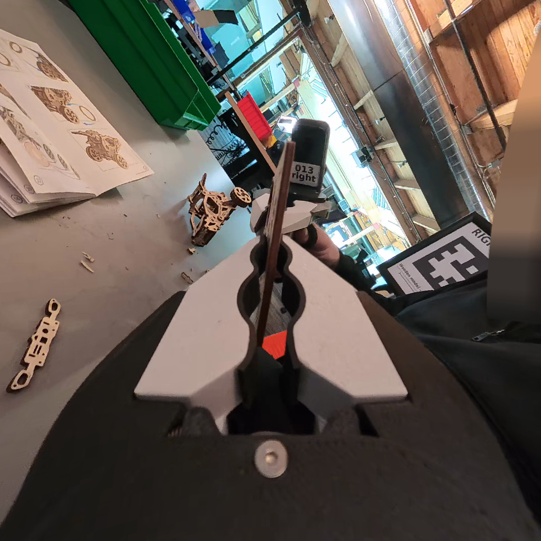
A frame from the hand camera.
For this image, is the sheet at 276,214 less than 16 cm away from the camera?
Yes.
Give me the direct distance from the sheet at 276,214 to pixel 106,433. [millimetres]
About 92 mm.
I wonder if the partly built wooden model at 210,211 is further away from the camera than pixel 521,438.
Yes.
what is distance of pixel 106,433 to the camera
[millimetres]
About 57 mm.
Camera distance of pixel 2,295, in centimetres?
About 15.2 cm.
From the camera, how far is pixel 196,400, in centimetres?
About 6.4 cm.
